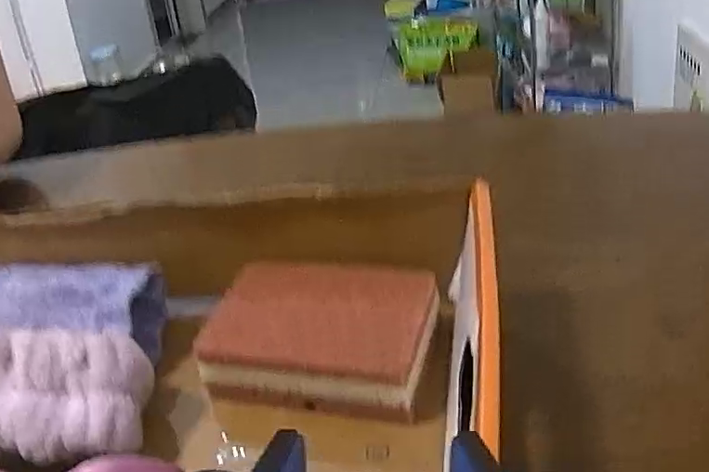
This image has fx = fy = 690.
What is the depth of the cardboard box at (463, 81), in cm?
208.2
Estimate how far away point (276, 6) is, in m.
4.292
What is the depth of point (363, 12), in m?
3.858
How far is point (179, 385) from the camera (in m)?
0.327
